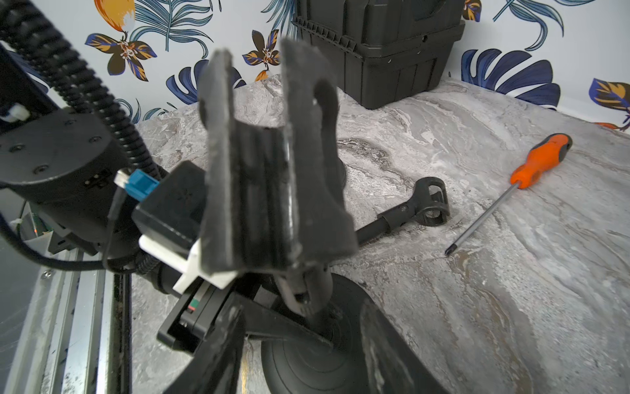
Prompt: Is the screwdriver on the gripper's right or left side?
Response: right

Prompt: Is the gripper going to be short of the screwdriver even after moving 51 cm in the direction it points? (yes/no)
Response: no

